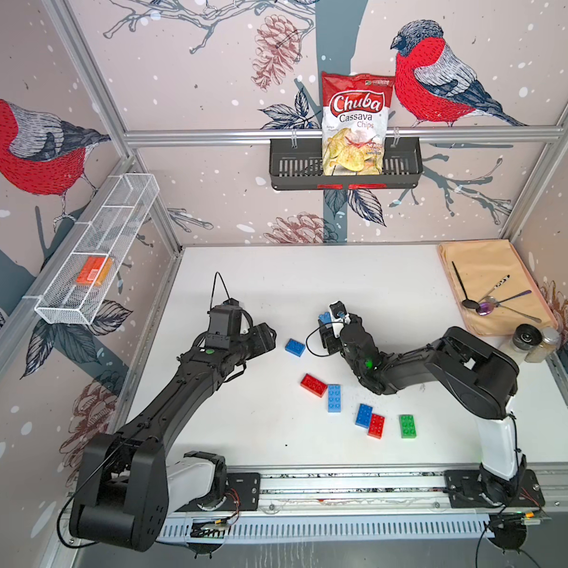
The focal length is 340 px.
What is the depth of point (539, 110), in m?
0.93
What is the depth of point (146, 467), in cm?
40.8
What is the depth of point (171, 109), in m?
0.91
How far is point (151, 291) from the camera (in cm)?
115.8
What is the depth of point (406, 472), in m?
0.78
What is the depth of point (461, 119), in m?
0.95
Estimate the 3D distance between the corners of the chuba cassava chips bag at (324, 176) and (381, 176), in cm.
14.9
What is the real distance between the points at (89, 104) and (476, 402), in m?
1.06
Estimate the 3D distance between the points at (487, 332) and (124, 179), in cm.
109.3
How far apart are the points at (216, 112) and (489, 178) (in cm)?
85.1
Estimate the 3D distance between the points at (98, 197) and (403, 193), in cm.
88.3
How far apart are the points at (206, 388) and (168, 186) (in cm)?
75.6
